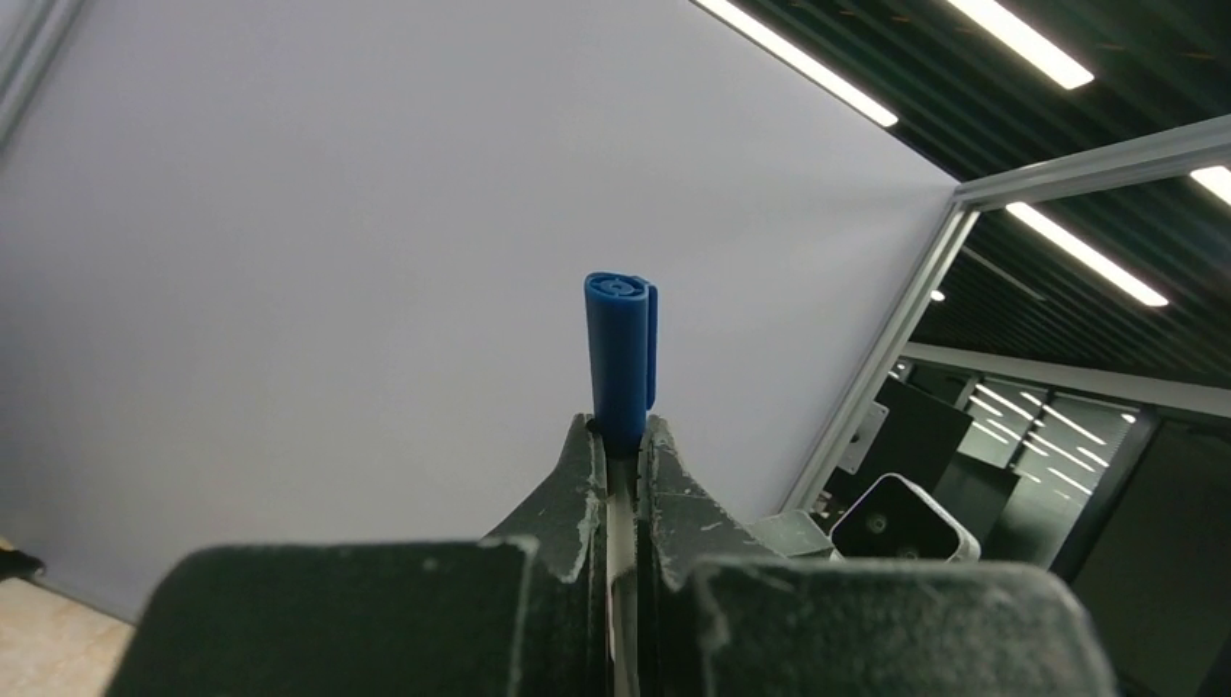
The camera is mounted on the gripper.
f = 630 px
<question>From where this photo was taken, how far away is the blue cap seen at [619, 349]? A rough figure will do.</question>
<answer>0.12 m, roughly.</answer>
